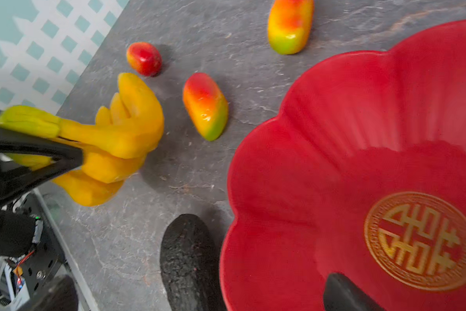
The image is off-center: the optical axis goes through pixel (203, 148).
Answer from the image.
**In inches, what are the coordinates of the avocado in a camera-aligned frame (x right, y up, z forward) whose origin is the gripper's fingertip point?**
(-0.3, -1.5, 5.0)

